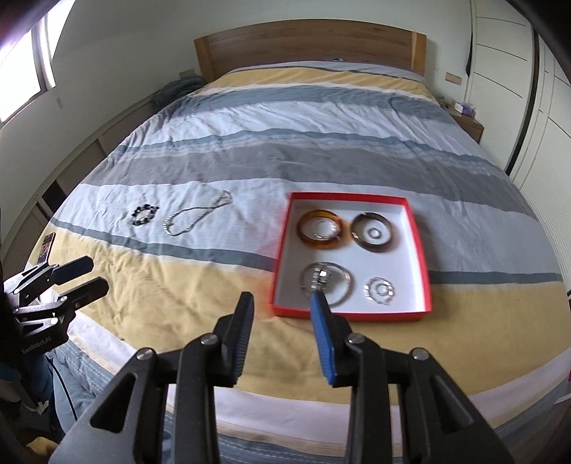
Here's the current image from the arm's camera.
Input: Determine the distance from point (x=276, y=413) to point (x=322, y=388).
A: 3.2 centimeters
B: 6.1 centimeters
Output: B
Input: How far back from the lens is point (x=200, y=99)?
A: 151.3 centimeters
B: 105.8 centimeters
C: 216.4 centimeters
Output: B
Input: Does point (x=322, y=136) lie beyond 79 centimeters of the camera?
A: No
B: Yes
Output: A
